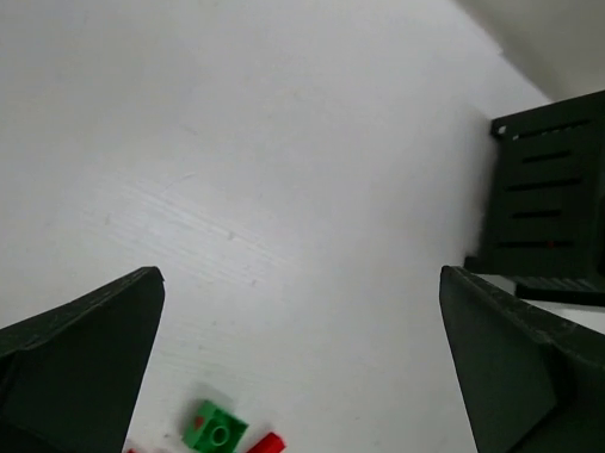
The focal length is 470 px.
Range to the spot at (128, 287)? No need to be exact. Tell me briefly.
About 5 inches from the camera.
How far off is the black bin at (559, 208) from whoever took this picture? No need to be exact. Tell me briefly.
Its depth is about 17 inches.
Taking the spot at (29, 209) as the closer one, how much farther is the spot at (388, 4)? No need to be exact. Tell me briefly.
It's 7 inches farther away.
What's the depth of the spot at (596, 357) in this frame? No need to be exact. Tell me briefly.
Depth: 3 inches.
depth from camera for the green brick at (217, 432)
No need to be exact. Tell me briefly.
Estimated at 13 inches.
